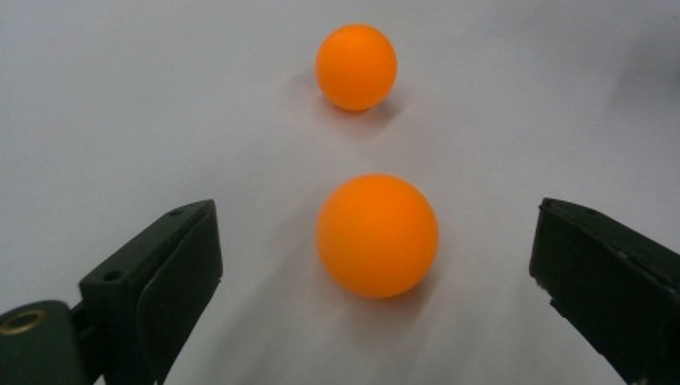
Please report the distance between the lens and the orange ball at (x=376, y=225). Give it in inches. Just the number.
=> 3.9
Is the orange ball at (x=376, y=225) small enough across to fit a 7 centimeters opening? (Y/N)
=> Y
